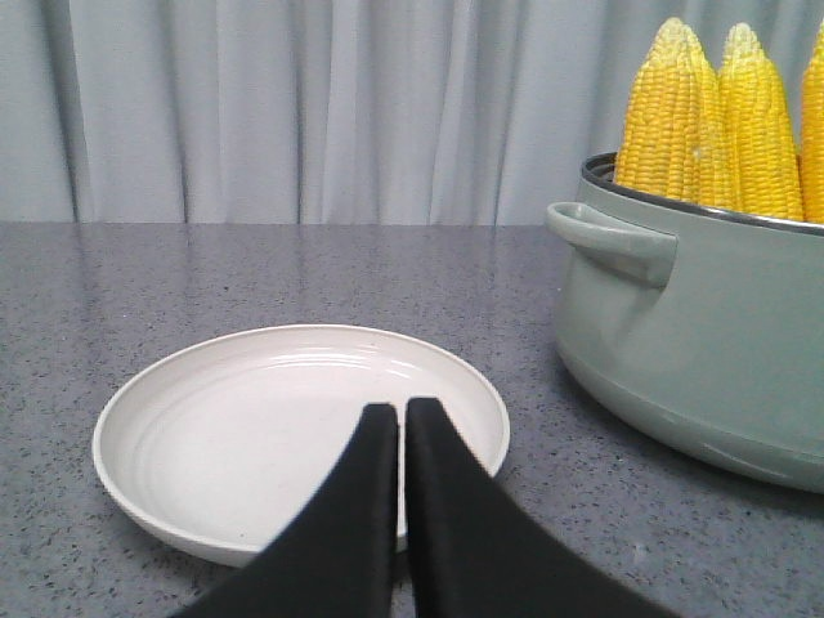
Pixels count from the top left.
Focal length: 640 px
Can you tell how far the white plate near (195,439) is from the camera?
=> 0.325 metres
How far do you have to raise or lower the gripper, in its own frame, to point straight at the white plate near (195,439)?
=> down: 0.122 metres
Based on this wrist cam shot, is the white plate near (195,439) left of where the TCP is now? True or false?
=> true
